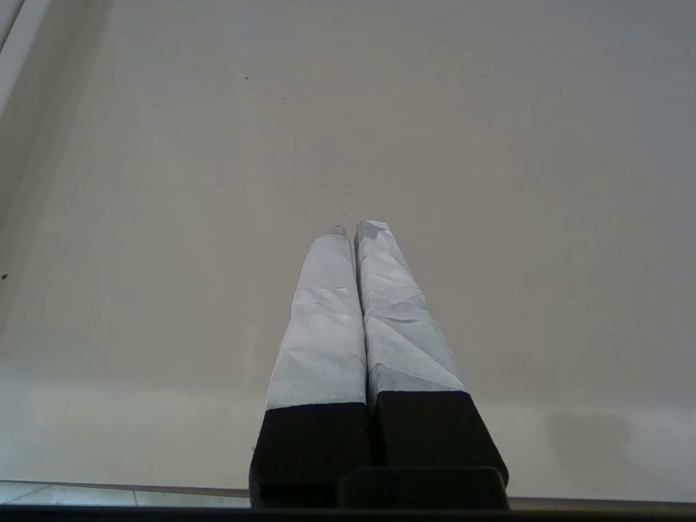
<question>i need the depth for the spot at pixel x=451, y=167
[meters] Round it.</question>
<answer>~0.27 meters</answer>
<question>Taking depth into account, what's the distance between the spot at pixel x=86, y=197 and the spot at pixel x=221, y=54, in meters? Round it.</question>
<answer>~0.12 meters</answer>
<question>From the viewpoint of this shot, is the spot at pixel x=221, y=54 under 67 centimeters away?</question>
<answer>yes</answer>
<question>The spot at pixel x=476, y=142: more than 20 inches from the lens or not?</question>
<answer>no</answer>
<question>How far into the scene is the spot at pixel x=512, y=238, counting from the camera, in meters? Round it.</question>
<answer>~0.25 meters</answer>
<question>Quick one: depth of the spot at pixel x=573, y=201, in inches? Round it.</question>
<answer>~10 inches</answer>
